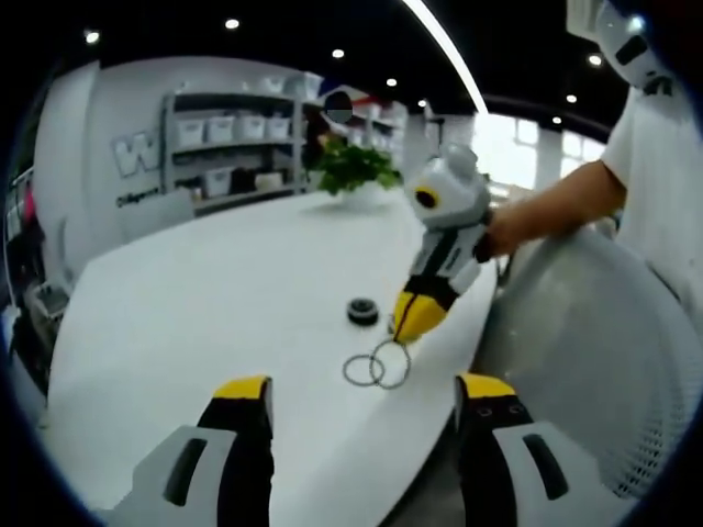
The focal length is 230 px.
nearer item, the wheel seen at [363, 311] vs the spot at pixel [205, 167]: The wheel seen at [363, 311].
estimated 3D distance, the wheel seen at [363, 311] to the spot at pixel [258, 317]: 15 cm.
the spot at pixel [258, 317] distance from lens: 31 cm.
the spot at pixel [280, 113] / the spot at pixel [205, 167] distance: 116 cm.
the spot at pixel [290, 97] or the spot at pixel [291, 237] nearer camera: The spot at pixel [291, 237].
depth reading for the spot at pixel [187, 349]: 23 cm.
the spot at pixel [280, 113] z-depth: 238 cm.
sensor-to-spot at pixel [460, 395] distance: 9 cm.
